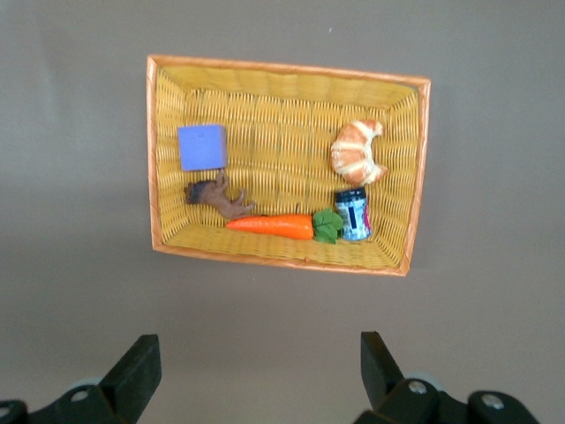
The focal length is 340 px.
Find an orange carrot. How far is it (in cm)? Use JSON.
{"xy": [295, 225], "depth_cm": 54.0}
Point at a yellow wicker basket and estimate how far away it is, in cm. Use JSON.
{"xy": [283, 114], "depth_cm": 53.4}
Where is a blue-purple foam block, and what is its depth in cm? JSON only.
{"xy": [200, 141], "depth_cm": 48.9}
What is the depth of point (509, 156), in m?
0.53
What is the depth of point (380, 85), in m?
0.47
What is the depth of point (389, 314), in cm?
58.9
